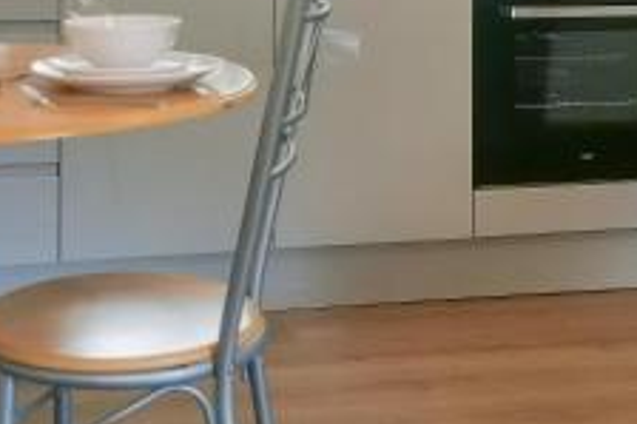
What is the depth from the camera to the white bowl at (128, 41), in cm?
201.8
